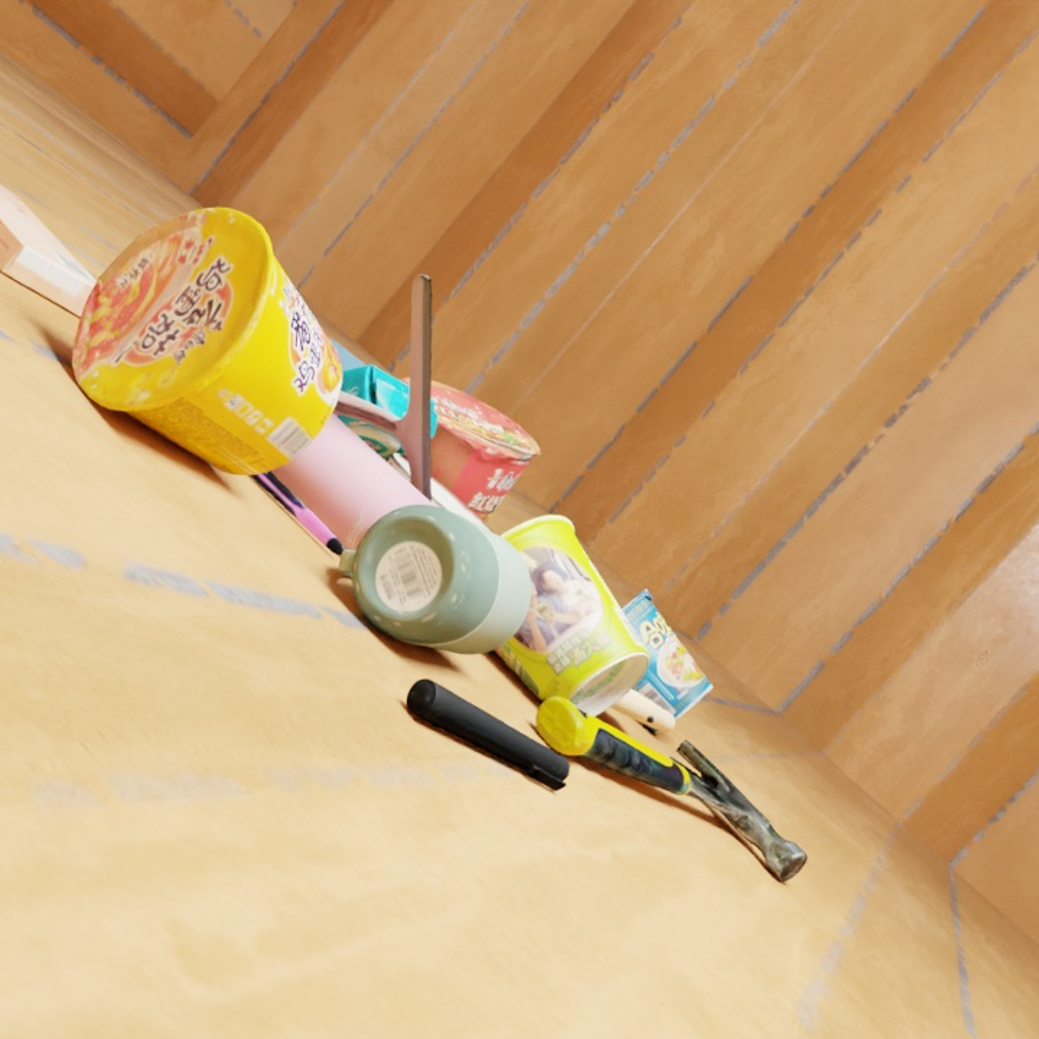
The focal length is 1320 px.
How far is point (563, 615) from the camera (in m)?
0.907
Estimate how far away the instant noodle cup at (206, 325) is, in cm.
79.3
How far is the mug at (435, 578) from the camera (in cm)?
81.0
